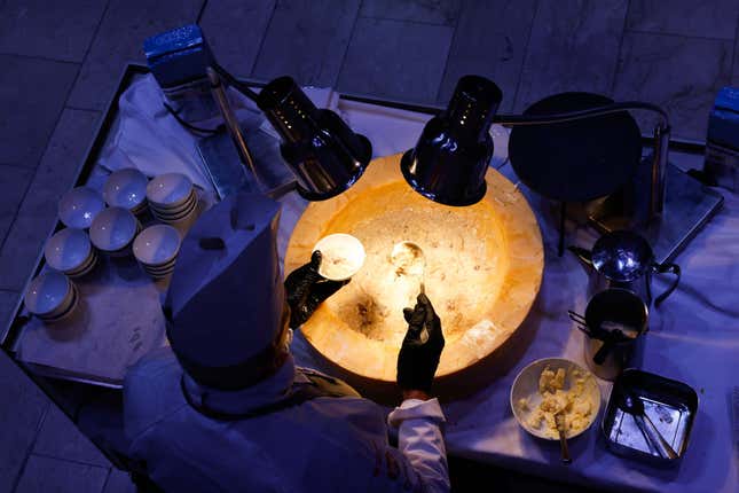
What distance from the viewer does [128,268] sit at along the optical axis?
6.98 feet

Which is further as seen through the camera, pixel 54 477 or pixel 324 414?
pixel 54 477

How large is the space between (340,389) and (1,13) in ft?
10.1

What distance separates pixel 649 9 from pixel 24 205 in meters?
2.79

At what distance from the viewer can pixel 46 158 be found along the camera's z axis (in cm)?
329

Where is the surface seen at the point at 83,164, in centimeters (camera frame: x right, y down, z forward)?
(-90, -26, 233)

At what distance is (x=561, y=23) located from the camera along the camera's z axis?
3139 mm

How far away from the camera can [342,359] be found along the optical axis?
1762mm

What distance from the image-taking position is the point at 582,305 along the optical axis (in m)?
1.91

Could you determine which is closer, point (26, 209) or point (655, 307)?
point (655, 307)

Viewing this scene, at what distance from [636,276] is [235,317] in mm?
981

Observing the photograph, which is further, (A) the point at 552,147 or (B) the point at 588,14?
(B) the point at 588,14

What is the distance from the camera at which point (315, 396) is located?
148 cm

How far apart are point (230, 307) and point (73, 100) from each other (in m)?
2.59

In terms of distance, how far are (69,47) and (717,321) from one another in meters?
3.08

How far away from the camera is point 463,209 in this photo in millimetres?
2061

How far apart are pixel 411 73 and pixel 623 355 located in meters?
1.80

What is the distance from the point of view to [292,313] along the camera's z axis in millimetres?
1805

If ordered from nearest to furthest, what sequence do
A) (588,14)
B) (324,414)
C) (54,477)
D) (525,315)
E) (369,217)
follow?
(324,414), (525,315), (369,217), (54,477), (588,14)

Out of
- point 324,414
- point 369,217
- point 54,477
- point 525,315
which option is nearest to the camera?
point 324,414

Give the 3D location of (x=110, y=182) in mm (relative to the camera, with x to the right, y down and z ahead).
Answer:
(-769, -189, 2193)

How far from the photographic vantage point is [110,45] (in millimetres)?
3506

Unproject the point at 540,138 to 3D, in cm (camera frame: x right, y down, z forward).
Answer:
(43, -27, 188)
